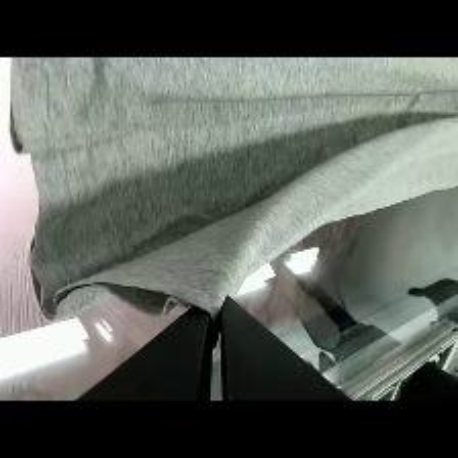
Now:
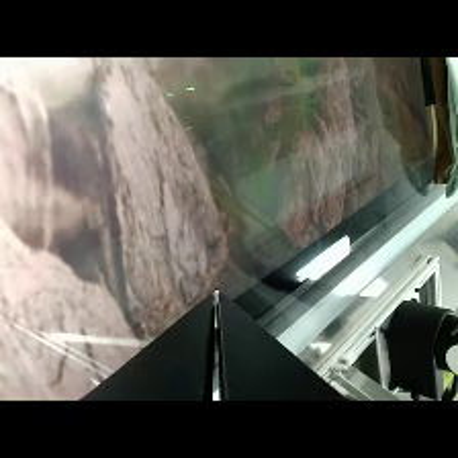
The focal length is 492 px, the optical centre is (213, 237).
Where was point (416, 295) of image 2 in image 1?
[437, 359]
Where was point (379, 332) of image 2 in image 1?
[399, 383]
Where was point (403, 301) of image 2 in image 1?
[427, 362]
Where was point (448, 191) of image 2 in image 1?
out of view
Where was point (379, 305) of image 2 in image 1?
[406, 357]
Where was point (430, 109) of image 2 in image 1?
out of view
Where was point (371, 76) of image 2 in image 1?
out of view
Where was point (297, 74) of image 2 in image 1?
out of view
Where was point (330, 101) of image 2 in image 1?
out of view
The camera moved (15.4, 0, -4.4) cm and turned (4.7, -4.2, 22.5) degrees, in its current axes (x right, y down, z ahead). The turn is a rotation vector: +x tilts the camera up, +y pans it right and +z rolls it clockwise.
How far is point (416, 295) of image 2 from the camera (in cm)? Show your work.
Match in image 1: (437, 359)
Lens distortion: small
Corrected for the turn = (437, 359) rotated by (-4.7, 4.2, -22.5) degrees = (526, 299)
Shift in x = 526 - 416 = 110 px
Pixels from centre = 526 - 213 = 313 px
Depth = (focal length * move right - pixels from centre * move ahead) / shift = (492 * 15.4 - 313 * (-4.4)) / 110 = (7576.8 - (-1377.2)) / 110 = 8954 / 110 = 81.4 cm
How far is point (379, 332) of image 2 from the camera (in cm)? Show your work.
Match in image 1: (399, 383)
Lens distortion: small
Corrected for the turn = (399, 383) rotated by (-4.7, 4.2, -22.5) degrees = (498, 338)
Shift in x = 498 - 379 = 119 px
Pixels from centre = 498 - 213 = 285 px
Depth = (focal length * move right - pixels from centre * move ahead) / shift = (492 * 15.4 - 285 * (-4.4)) / 119 = (7576.8 - (-1254)) / 119 = 8830.8 / 119 = 74.2 cm
